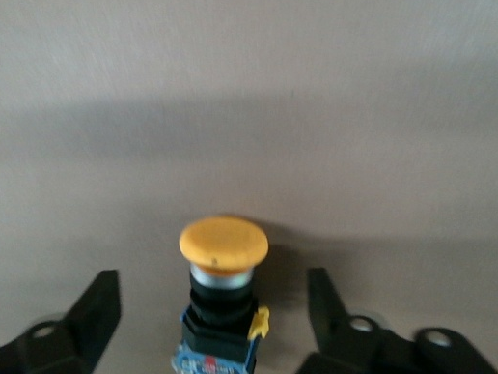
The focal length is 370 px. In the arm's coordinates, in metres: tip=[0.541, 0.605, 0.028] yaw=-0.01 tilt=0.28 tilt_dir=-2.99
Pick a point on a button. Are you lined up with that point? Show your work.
Button: at (222, 283)
Spot straight below the gripper: (214, 279)
Offset right in the image ≈ 0.008 m
Offset up in the image ≈ 0.006 m
Image right, in the arm's axes = (cos(yaw), sin(yaw)) = (cos(-0.01), sin(-0.01)) = (1.000, -0.010)
Image up, in the arm's axes = (-sin(yaw), cos(yaw)) = (0.010, 1.000)
Move = offset right × image right + offset up × image up = 0.008 × (1.000, -0.010) + 0.006 × (0.010, 1.000) = (0.008, 0.006) m
New position = tip + move = (0.541, 0.605) + (0.008, 0.006) = (0.549, 0.611) m
Length of the move = √(0.008² + 0.006²) = 0.010 m
Lined up (within 0.02 m)? 0.010 < 0.02, so yes
